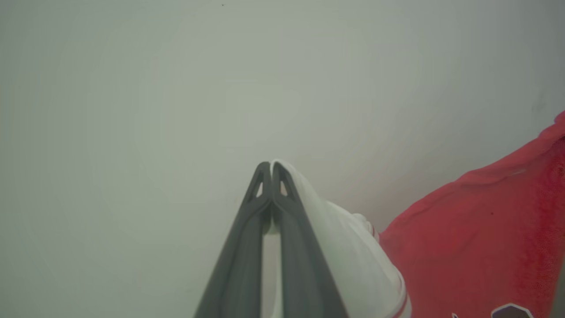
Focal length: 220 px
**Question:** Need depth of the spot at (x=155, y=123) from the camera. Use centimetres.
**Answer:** 34.6 centimetres

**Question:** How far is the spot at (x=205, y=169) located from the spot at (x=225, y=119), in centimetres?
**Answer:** 10.5 centimetres

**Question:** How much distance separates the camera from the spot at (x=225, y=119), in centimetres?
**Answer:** 37.5 centimetres

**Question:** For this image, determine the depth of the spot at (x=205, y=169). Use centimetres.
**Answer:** 40.4 centimetres

